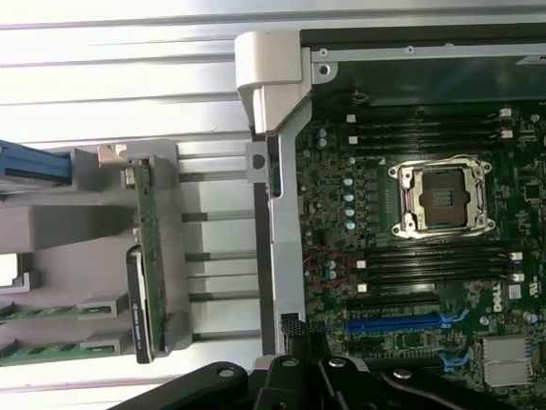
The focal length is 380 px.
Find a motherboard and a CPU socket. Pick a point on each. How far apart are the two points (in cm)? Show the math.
Motherboard: at (432, 219), depth ~ 35.9 cm
CPU socket: at (444, 190), depth ~ 36.0 cm
Gap across the image ~ 3.1 cm
Depth gap = 36.0 - 35.9 = 0.1 cm
Distance = sqrt(gap across the image**2 + depth gap**2) = sqrt(3.1**2 + 0.1**2) = 3.1 cm
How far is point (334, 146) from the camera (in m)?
0.360
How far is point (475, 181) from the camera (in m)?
0.360
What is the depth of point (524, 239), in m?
0.364
